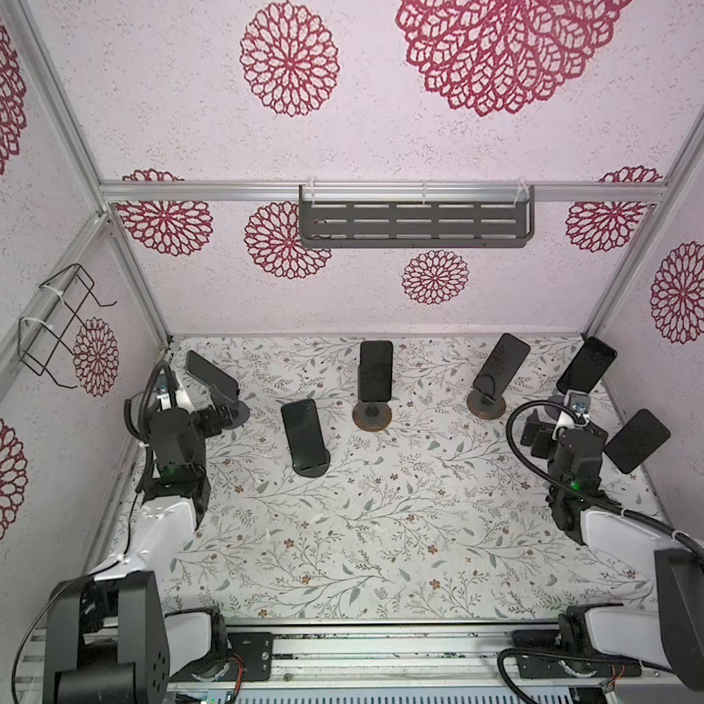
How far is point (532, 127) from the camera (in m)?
0.87
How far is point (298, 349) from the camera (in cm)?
121.9
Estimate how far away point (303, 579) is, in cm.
83.9
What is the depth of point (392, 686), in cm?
73.1
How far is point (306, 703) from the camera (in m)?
0.72
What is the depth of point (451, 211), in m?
0.95
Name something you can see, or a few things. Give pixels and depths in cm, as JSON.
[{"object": "black phone on wood-rim stand", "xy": [497, 372], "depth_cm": 102.3}, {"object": "black phone on centre stand", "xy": [374, 378], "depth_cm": 99.8}, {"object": "dark grey round stand", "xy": [313, 463], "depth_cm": 93.3}, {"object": "centre wood-rim phone stand", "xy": [369, 417], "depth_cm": 106.3}]
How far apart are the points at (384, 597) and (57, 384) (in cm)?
68.0
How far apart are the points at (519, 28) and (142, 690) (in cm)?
104.0
